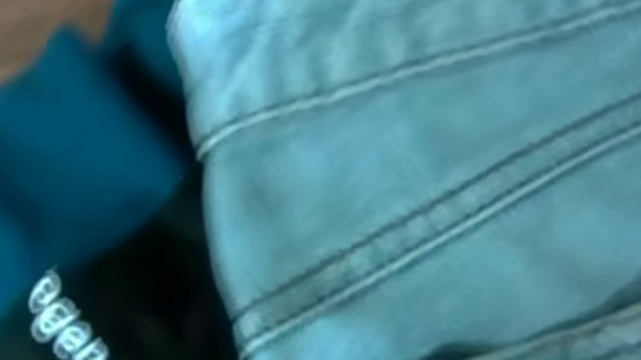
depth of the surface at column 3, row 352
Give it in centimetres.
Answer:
18.7 centimetres
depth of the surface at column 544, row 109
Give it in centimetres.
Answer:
15.9 centimetres
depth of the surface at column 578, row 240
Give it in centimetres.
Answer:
15.6 centimetres
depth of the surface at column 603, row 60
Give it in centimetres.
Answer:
16.2 centimetres
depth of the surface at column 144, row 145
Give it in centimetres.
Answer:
19.7 centimetres
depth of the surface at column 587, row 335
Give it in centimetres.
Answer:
15.3 centimetres
